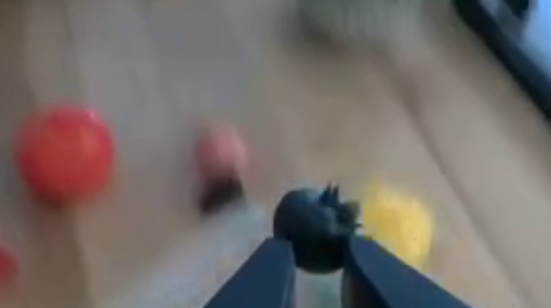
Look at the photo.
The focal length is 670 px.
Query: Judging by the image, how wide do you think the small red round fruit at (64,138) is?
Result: 5.4 centimeters
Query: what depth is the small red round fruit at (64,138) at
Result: 36.7 centimeters
